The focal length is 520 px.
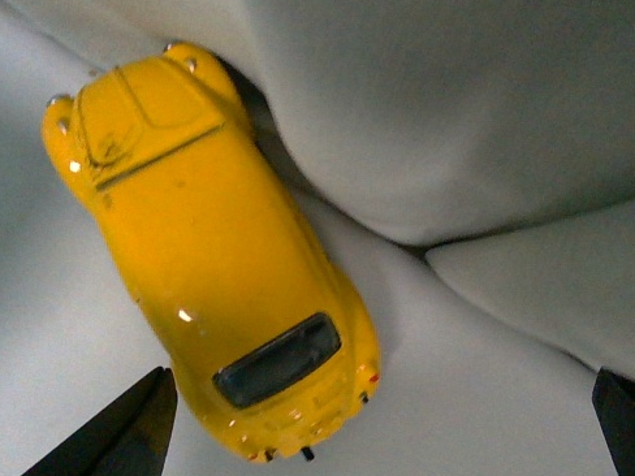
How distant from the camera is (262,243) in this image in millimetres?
100

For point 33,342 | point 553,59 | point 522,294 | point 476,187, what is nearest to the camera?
point 553,59

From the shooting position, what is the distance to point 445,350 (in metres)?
0.149

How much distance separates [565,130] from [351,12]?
0.032 m

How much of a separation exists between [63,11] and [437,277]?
0.114m

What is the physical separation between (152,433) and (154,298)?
2.4 centimetres

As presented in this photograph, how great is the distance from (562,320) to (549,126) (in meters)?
0.045

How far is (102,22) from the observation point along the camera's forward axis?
10.8 centimetres

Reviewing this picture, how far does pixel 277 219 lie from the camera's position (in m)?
0.103

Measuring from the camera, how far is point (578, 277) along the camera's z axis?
0.086 meters

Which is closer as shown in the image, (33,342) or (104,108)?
(104,108)

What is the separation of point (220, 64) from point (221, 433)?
2.97 inches

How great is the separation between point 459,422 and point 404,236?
0.061m

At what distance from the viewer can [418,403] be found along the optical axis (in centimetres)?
14.6

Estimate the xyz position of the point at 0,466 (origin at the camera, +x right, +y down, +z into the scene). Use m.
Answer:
(-0.083, 0.060, 0.135)

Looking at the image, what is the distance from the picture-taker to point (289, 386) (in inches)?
3.99

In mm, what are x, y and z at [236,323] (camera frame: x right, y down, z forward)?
(-15, 16, 97)

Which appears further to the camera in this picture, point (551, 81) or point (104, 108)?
point (104, 108)

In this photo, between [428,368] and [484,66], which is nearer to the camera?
[484,66]

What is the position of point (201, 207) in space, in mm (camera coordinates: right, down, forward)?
(-22, -6, 99)

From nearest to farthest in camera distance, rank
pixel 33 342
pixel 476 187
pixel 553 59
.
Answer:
1. pixel 553 59
2. pixel 476 187
3. pixel 33 342

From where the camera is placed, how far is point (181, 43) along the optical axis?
4.20 inches

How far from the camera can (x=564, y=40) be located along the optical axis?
0.059 meters
